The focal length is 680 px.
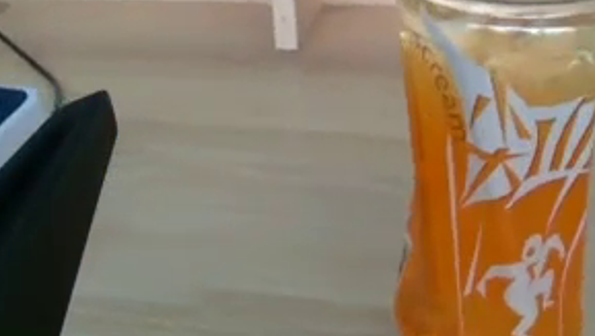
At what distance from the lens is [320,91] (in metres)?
0.471

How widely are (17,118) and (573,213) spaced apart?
261 millimetres

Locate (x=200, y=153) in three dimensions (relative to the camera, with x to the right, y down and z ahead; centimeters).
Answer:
(-5.8, -0.9, 42.0)

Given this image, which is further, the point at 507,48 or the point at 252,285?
the point at 252,285

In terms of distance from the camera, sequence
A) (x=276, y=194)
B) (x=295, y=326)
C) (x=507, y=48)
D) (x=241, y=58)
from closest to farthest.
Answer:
(x=507, y=48) < (x=295, y=326) < (x=276, y=194) < (x=241, y=58)

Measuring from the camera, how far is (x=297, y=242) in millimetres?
344

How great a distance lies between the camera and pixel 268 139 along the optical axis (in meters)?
0.426

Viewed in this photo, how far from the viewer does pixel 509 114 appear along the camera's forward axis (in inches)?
7.06

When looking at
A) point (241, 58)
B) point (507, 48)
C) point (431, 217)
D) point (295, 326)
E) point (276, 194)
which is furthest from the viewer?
point (241, 58)

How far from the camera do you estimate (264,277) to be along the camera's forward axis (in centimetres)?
32.6

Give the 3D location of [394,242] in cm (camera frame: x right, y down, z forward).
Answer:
(4.9, 3.7, 33.7)

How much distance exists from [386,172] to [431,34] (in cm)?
21.5

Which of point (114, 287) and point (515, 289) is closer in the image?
point (515, 289)

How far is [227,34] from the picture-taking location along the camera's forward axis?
1.892ft

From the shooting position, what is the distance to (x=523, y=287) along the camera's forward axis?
0.716ft

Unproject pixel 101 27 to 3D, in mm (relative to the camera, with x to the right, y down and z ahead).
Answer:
(-175, -127, 613)

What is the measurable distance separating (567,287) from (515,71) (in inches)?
3.74

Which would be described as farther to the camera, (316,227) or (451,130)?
(316,227)

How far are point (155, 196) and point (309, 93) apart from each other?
139 millimetres

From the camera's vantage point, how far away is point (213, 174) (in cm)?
40.2

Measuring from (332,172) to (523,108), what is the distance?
0.218 metres

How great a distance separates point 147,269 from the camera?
0.340 metres

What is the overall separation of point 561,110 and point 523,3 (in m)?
0.035
